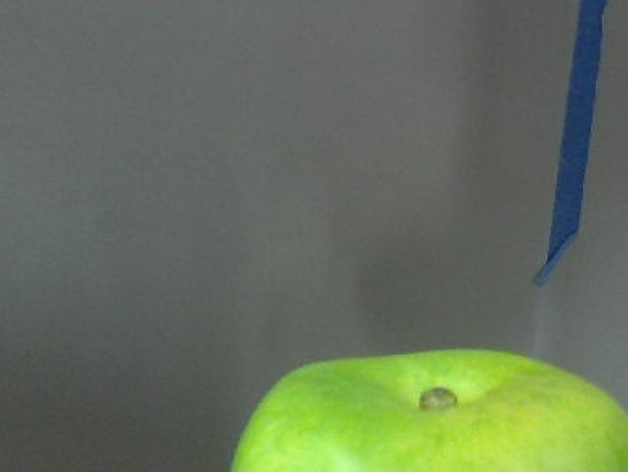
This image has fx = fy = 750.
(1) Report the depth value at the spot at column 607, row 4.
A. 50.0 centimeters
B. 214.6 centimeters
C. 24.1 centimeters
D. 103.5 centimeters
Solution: C.
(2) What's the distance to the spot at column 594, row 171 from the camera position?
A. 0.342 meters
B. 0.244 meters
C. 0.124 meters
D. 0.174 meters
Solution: B.
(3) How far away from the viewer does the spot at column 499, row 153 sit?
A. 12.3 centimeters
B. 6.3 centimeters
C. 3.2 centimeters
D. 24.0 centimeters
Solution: D.
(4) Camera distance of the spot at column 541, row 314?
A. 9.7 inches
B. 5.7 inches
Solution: A.
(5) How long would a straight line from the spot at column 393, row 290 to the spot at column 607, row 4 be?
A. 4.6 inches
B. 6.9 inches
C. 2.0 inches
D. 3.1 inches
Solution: A.
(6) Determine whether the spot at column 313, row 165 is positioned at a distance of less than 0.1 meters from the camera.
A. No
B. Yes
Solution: A.
